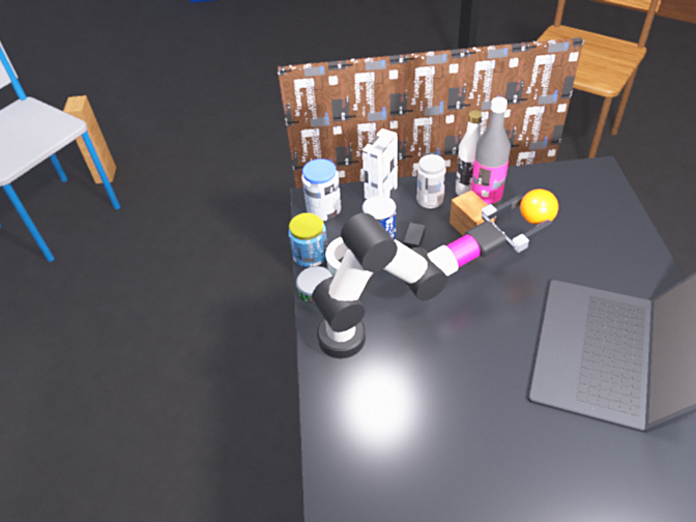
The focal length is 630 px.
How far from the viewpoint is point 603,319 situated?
51.68 inches

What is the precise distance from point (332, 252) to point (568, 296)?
0.521m

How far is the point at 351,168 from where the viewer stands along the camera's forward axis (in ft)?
6.851

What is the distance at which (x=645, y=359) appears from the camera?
1.244m

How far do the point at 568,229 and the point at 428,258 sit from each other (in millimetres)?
428

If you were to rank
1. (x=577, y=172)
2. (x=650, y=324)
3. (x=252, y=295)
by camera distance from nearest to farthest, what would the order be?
(x=650, y=324) → (x=577, y=172) → (x=252, y=295)

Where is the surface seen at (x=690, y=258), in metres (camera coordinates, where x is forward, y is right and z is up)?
(2.532, 1.369, 0.011)

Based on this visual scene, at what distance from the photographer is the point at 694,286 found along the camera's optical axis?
122.5 cm

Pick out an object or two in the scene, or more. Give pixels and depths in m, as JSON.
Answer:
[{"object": "jar", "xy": [308, 239], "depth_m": 1.405}, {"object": "bottle", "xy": [492, 157], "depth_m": 1.423}, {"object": "laptop", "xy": [637, 351], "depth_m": 1.256}]

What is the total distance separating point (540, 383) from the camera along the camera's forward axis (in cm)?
122.2

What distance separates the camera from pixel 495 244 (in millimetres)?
1317

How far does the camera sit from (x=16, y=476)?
6.807 ft

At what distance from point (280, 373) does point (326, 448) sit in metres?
1.132

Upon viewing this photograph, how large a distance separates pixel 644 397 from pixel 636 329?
15.6 cm

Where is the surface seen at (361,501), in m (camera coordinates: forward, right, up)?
(1.101, 0.024, -0.418)

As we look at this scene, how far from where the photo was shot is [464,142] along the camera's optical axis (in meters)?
1.498

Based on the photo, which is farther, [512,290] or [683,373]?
[512,290]
